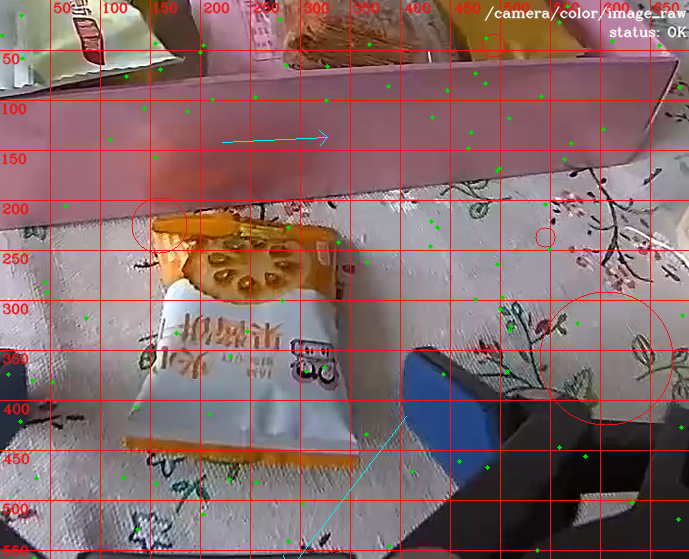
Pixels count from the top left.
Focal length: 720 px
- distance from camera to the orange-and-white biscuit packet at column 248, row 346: 15.6 cm
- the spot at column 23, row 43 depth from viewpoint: 15.3 cm
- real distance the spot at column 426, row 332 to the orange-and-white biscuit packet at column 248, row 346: 5.0 cm
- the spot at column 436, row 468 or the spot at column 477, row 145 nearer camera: the spot at column 436, row 468
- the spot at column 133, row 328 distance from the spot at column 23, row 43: 7.5 cm
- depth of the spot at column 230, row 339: 15.5 cm
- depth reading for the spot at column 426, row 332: 18.2 cm
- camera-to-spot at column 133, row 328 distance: 16.8 cm
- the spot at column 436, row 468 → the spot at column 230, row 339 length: 5.5 cm
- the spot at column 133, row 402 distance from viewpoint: 14.4 cm
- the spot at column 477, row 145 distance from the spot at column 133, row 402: 12.1 cm
